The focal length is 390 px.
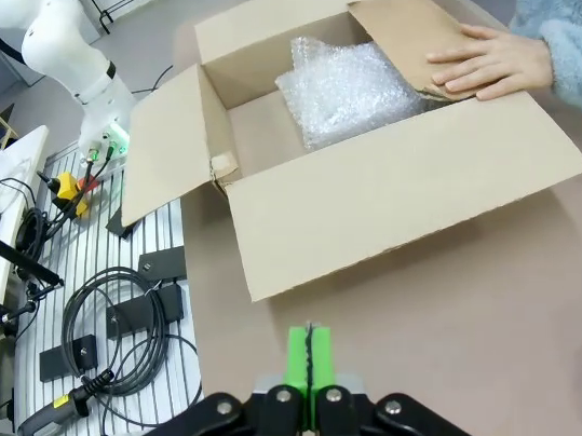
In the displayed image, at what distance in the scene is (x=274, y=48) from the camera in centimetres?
53.4

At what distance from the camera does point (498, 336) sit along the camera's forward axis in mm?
322

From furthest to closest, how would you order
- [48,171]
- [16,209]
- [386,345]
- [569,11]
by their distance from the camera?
[48,171] → [16,209] → [569,11] → [386,345]

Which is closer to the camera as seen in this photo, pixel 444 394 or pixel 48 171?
pixel 444 394

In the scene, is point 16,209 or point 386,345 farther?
point 16,209

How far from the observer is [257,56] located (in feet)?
1.76

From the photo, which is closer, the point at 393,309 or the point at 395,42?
the point at 393,309

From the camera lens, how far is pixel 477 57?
14.51 inches

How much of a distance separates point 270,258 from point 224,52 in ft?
1.16

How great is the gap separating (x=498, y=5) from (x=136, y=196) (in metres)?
2.68

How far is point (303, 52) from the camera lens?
1.535 ft

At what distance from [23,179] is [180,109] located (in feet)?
2.31

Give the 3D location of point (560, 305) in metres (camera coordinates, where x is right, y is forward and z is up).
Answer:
(0.275, 0.316, -0.084)

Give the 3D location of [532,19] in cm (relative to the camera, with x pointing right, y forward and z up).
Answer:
(37.6, 46.2, 31.7)

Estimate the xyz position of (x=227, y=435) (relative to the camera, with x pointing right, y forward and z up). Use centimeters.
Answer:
(-1.7, 8.8, -5.6)

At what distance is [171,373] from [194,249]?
225 mm

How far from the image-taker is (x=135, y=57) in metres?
2.78

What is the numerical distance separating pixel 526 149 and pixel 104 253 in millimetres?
734

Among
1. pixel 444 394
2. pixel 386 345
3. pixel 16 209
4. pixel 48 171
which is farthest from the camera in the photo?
pixel 48 171

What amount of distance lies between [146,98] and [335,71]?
272 millimetres

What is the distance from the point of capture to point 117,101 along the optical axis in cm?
77.2

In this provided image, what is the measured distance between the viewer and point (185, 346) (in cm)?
56.1

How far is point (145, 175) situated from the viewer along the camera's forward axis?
42.2 centimetres
